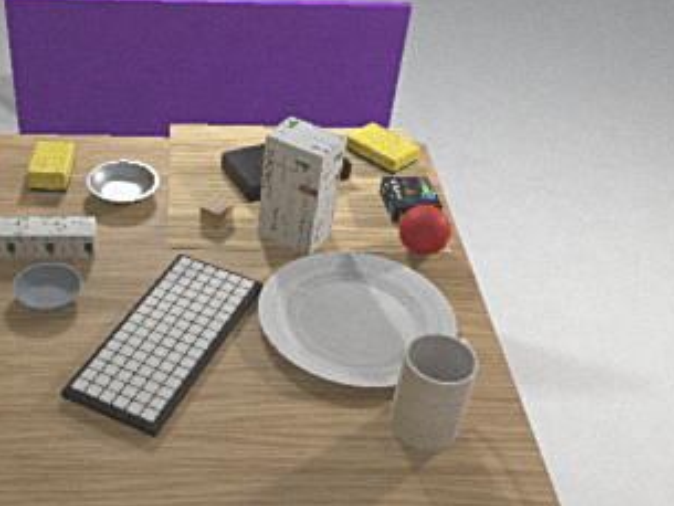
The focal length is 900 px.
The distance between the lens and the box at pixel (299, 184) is 1.26 m.
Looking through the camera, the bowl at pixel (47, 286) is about 1.19 m away.
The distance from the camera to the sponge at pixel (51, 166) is 1.35 m.
